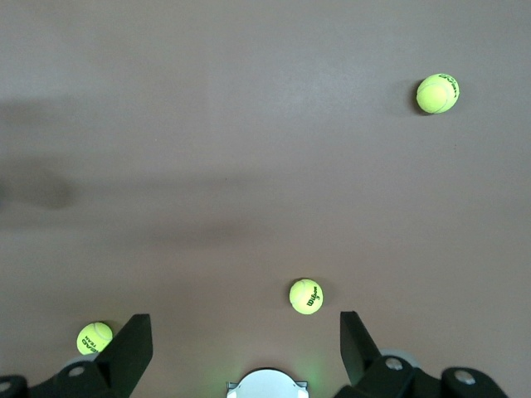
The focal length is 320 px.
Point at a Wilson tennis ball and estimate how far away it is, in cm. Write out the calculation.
Pixel: (307, 292)
Endpoints: (306, 279), (306, 314)
Span in the image = 314 − 279 = 35 px
Real span ≈ 7.0 cm
Depth = focal length × real span ÷ span in the image = 320 × 7.0 ÷ 35 = 64.0 cm
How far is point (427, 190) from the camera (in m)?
0.638
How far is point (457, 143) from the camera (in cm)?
61.5
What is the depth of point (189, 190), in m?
0.644
